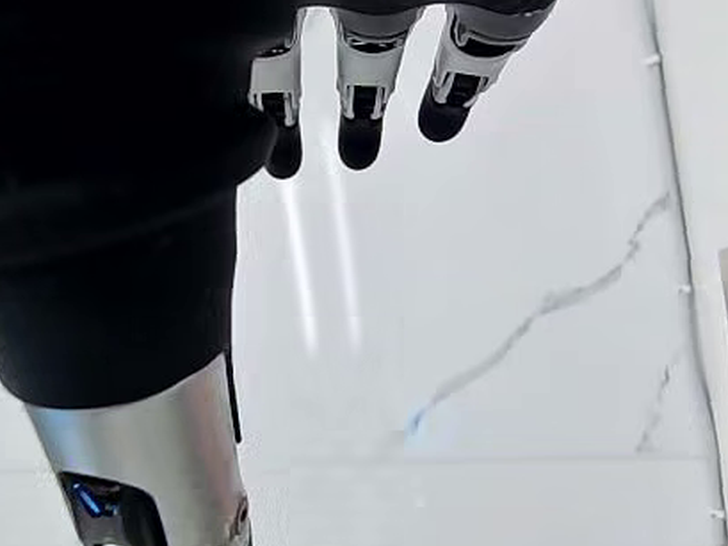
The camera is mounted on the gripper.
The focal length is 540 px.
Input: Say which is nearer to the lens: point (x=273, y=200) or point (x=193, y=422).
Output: point (x=193, y=422)
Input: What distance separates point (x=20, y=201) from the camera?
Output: ~4.4 centimeters
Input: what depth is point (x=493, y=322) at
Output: ~58.8 centimeters
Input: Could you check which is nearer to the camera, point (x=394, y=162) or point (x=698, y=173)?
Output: point (x=698, y=173)
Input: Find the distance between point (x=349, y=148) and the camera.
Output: ~19.6 centimeters
